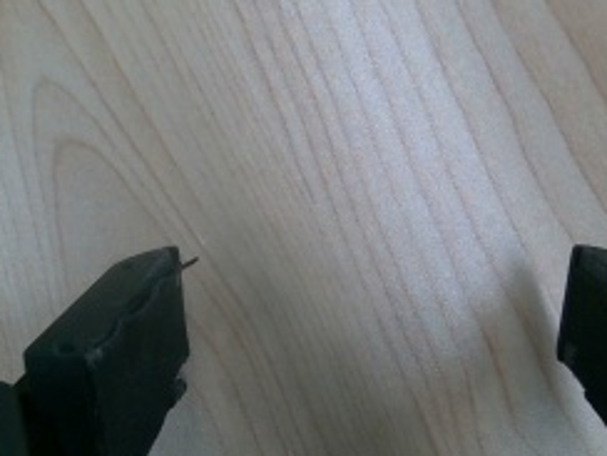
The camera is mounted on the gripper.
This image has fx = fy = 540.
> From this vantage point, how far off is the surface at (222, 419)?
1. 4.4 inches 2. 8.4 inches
1.
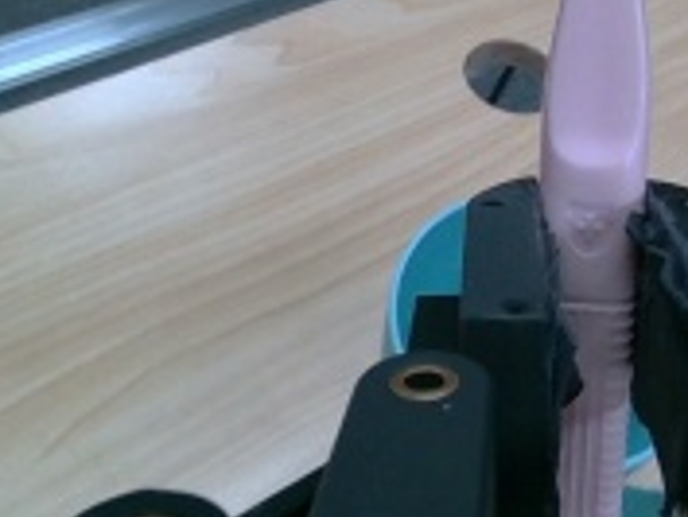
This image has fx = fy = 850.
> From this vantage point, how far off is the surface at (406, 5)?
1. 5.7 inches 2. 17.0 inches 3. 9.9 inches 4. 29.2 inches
2.
